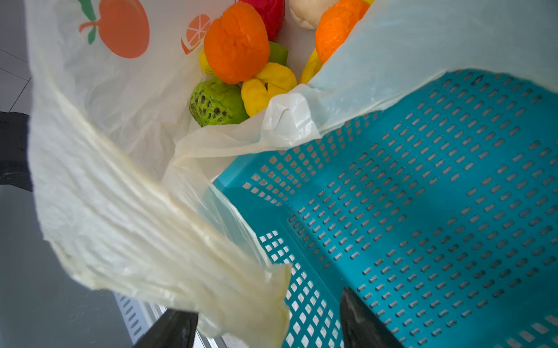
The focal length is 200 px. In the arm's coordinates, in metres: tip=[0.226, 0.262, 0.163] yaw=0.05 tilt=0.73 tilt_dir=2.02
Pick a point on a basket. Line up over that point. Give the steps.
Basket: pixel (423, 196)
Going straight down, the gripper lands at: (310, 253)
Error right in the image ≈ 0.121 m
Error up in the image ≈ 0.058 m
Image right, in the arm's axes = (cos(yaw), sin(yaw)) = (cos(0.05), sin(0.05)) = (0.999, 0.050)
Image up, in the arm's axes = (-sin(yaw), cos(yaw)) = (-0.050, 0.999)
Move = error right * image right + error up * image up = 0.121 * (0.999, 0.050) + 0.058 * (-0.050, 0.999) = (0.118, 0.064) m
New position = tip + move = (0.226, 0.262) + (0.118, 0.064) = (0.344, 0.326) m
Distance to move = sqrt(0.118^2 + 0.064^2) = 0.134 m
Lined up before moving (within 0.02 m)? 0.134 >= 0.02, so no
